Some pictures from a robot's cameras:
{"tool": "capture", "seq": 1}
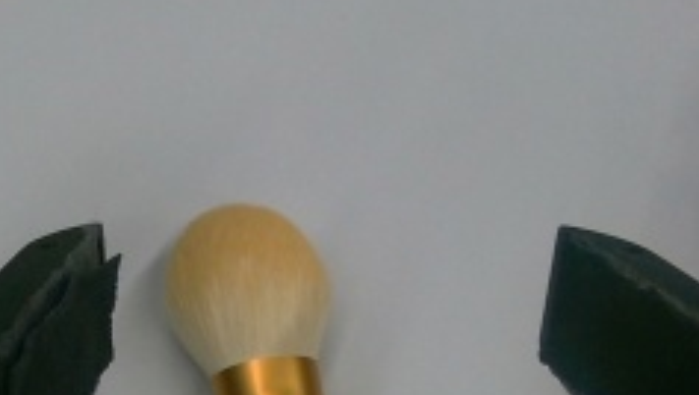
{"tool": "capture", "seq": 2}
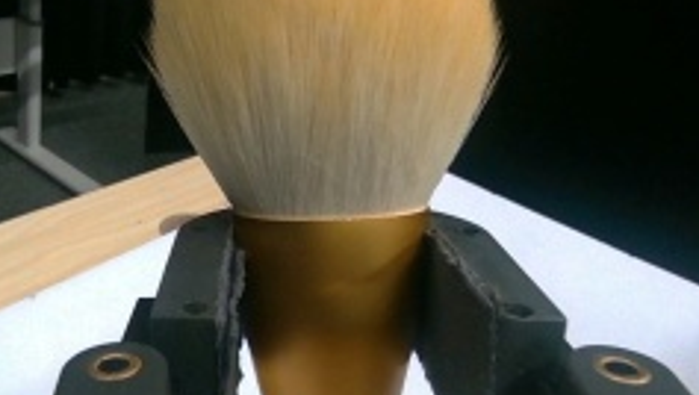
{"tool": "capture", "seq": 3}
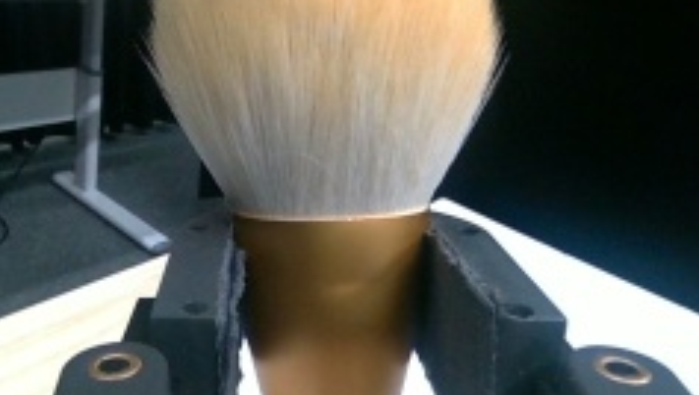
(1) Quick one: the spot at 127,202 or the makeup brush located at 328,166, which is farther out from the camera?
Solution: The spot at 127,202.
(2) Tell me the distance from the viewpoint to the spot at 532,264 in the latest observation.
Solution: Around 57.3cm.
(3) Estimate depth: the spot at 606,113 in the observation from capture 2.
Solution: Around 98.8cm.
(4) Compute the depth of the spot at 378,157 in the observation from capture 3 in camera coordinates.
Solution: Around 7.7cm.
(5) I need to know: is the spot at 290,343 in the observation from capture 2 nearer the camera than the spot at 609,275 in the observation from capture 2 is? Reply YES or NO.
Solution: YES.
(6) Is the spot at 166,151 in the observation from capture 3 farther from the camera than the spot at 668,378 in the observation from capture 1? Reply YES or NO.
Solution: YES.
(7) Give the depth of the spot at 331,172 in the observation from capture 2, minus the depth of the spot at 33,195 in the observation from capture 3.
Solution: -174.4cm.
